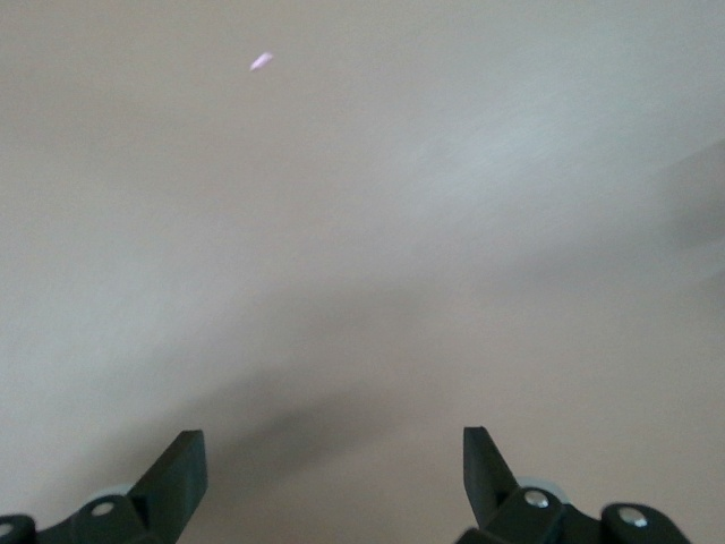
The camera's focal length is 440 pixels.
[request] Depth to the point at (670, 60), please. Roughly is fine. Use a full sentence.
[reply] From the viewpoint of this photo, the point at (670, 60) is 33 centimetres away.
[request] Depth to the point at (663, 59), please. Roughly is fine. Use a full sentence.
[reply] From the viewpoint of this photo, the point at (663, 59) is 33 centimetres away.
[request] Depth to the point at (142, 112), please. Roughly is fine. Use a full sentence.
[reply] From the viewpoint of this photo, the point at (142, 112) is 35 centimetres away.
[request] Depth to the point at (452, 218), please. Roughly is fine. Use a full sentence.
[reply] From the viewpoint of this photo, the point at (452, 218) is 35 centimetres away.
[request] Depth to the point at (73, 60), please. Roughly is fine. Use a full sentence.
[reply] From the viewpoint of this photo, the point at (73, 60) is 35 centimetres away.
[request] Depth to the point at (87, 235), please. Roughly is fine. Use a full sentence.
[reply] From the viewpoint of this photo, the point at (87, 235) is 36 centimetres away.
